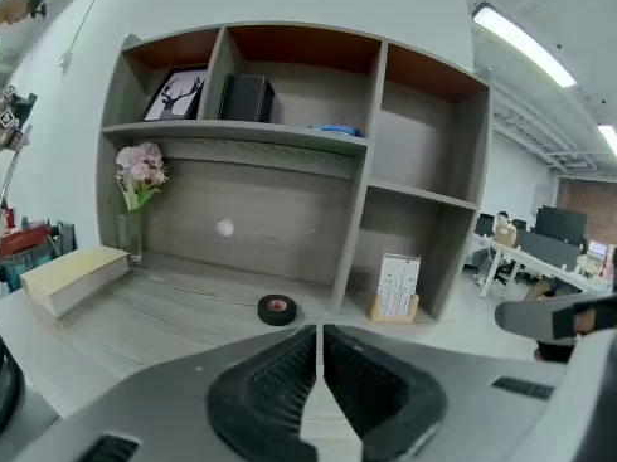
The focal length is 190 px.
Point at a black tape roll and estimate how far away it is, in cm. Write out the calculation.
Position in the image: (277, 309)
Edge pixels: (258, 310), (296, 310)
Size in pixels = 296 - 258 = 38 px
Real size ≈ 7.0 cm
Depth = focal length × real size / size in pixels = 190 × 7.0 / 38 = 35.0 cm
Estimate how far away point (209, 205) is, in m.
0.458
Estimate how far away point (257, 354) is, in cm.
6.9
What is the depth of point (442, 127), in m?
0.402
